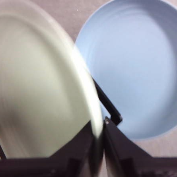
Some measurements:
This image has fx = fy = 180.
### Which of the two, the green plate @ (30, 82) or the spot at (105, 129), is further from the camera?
The green plate @ (30, 82)

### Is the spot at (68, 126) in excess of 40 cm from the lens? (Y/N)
N

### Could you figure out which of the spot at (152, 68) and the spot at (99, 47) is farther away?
The spot at (99, 47)

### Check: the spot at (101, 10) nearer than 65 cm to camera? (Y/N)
Y

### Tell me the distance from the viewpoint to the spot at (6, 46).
About 17.7 cm

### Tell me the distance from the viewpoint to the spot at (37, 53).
About 15.8 cm

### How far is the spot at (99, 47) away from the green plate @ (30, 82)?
About 14.9 cm

